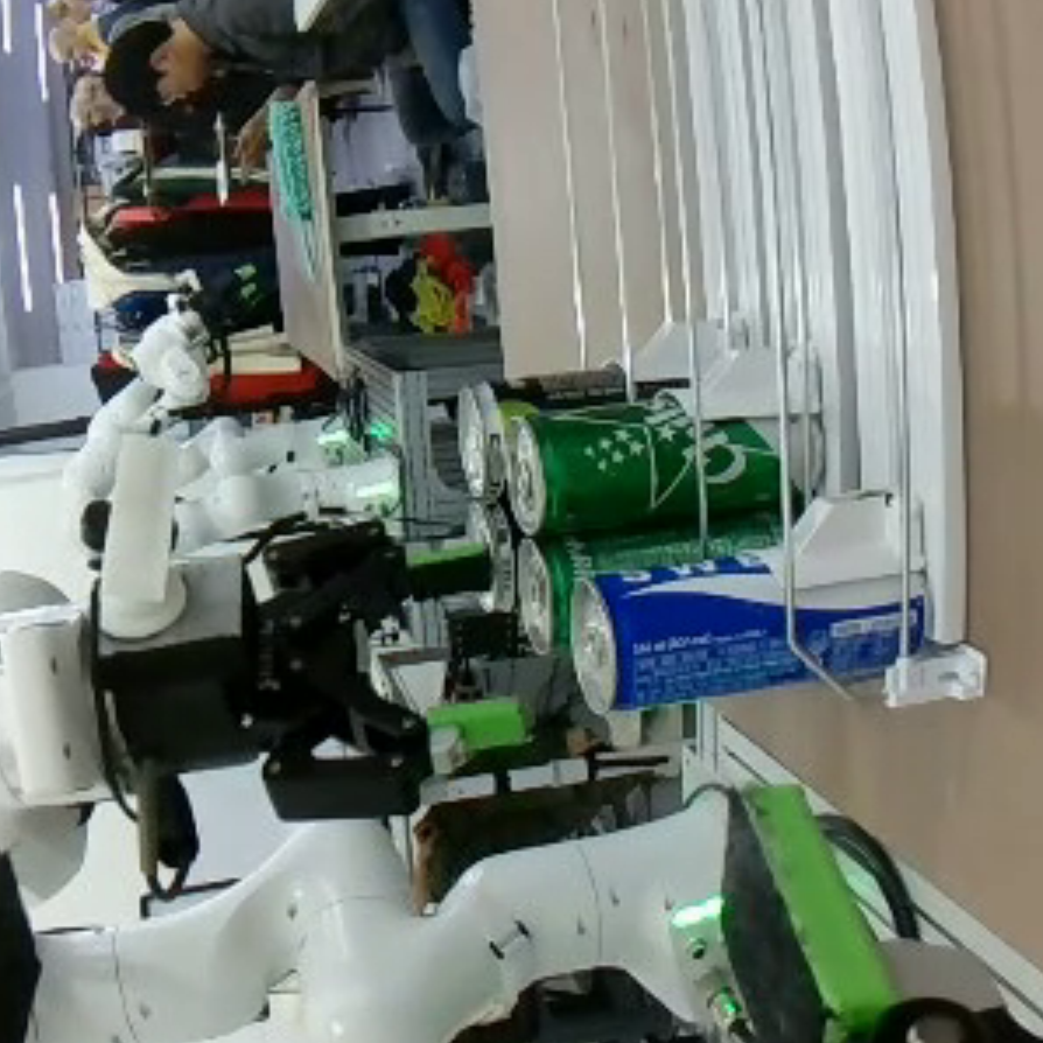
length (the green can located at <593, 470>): 120 millimeters
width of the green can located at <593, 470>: 50 millimeters
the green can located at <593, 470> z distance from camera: 514 millimeters
